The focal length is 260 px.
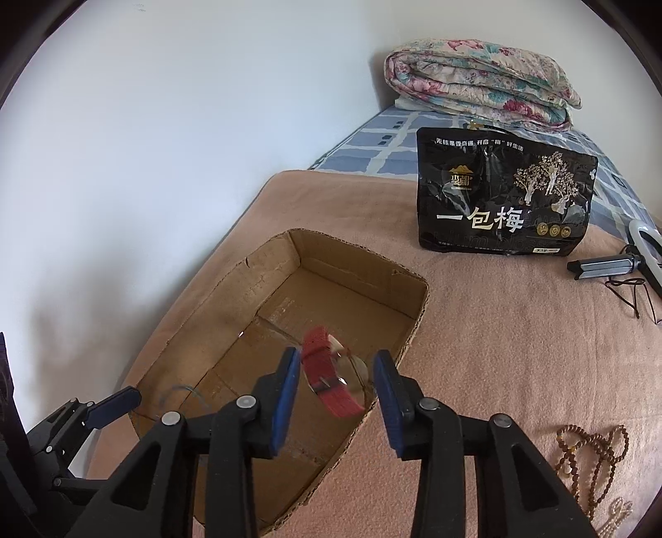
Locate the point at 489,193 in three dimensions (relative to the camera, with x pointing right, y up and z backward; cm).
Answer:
(16.9, 10.2, -22.4)

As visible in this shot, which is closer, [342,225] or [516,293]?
[516,293]

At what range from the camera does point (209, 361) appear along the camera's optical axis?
0.787ft

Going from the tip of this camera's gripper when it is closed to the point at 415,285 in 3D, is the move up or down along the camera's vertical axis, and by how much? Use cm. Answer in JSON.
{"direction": "up", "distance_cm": 3.8}

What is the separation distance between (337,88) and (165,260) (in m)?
0.620

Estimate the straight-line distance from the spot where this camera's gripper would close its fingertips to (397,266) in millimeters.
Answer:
112

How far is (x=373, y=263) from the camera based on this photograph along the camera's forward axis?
22.8cm

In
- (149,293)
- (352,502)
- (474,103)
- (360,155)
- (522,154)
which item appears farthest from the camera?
(474,103)

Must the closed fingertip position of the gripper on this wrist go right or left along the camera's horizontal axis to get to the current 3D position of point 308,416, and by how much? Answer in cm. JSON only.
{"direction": "left", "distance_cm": 2.3}

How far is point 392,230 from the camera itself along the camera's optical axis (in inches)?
13.00

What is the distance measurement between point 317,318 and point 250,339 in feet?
0.252

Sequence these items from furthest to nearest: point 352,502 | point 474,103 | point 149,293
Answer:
point 474,103 > point 149,293 > point 352,502

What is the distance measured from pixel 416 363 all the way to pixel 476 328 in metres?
0.072

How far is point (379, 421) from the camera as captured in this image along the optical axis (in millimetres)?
193

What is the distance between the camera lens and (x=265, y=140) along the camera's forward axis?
1.367 ft

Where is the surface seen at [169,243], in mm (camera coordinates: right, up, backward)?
(-242, 64, -315)

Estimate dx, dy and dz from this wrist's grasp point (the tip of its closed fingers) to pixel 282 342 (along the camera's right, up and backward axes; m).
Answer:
(-0.052, -0.019, -0.121)

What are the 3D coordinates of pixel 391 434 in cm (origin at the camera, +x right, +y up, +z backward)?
(1.9, -4.8, -7.2)

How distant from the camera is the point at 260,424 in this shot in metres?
0.070

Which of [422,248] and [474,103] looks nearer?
[422,248]

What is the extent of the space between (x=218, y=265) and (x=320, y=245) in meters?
0.181

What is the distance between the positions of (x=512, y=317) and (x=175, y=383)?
0.355 metres

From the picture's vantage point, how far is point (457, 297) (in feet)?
0.820

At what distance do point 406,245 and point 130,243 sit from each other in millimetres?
368

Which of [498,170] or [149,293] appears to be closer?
[498,170]

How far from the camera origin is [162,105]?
22.1 centimetres

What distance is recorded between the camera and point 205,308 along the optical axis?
0.226m
